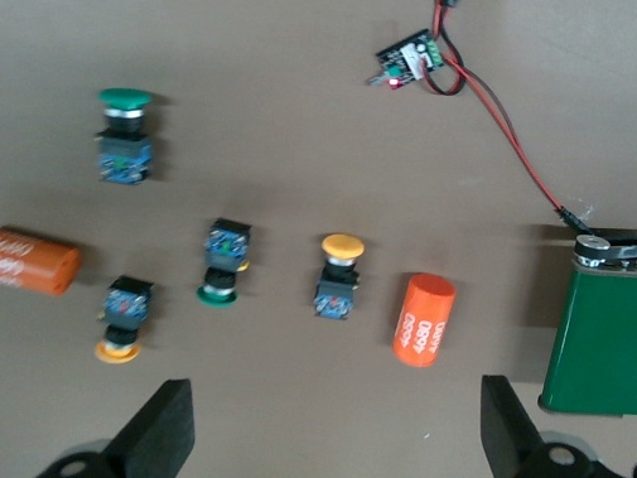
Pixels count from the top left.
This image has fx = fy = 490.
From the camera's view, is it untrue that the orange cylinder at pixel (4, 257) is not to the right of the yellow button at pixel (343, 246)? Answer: no
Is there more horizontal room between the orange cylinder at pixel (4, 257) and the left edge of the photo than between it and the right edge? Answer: no
